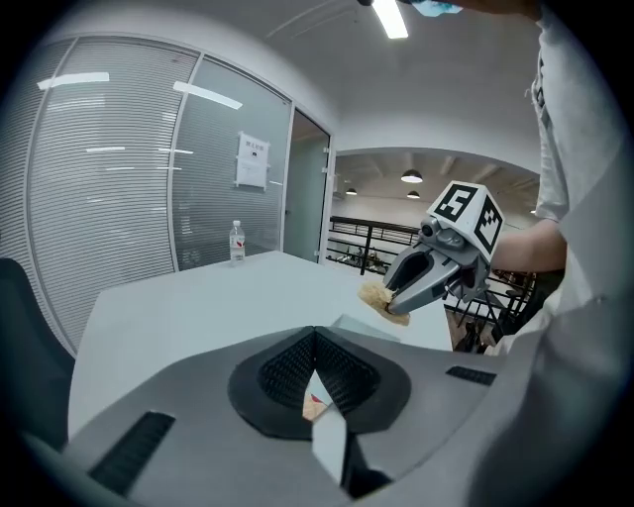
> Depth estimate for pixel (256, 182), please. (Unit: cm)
121.3 cm
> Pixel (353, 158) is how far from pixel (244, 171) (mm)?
2534 mm
